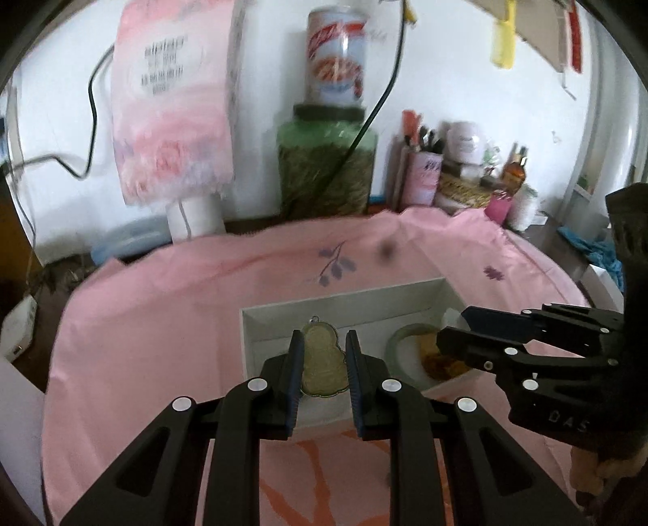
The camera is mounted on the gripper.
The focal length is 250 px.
I'd like the distance from the camera to pixel (458, 256). Report lengths in centimeters. No need to be exact.
Answer:
around 32 centimetres
closer one? pixel (491, 259) / pixel (213, 74)
Answer:
pixel (213, 74)
depth check: pixel (222, 317) beyond pixel (341, 238)?
Answer:
no
